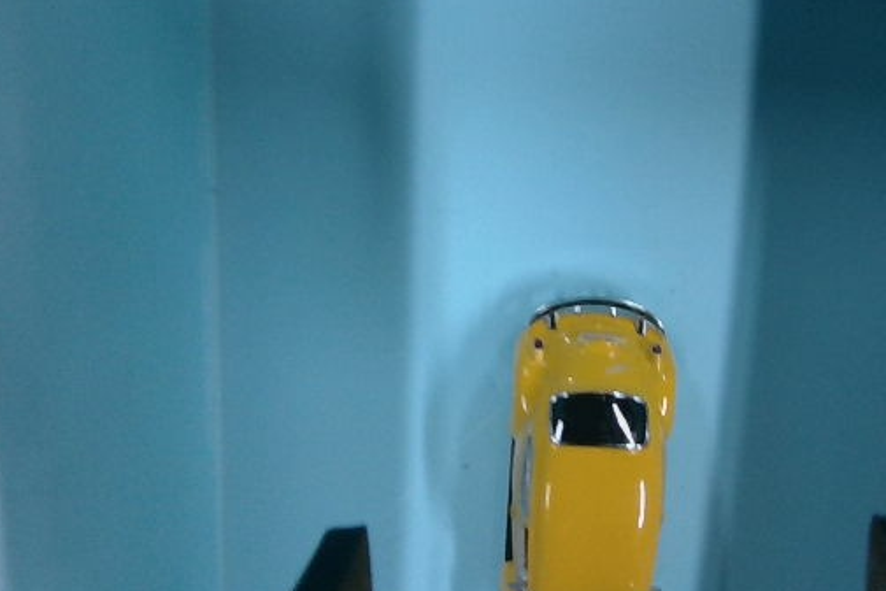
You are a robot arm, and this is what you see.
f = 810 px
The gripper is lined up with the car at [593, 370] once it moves 0.00 m to the left and 0.02 m up.
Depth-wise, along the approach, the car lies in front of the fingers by 0.07 m.
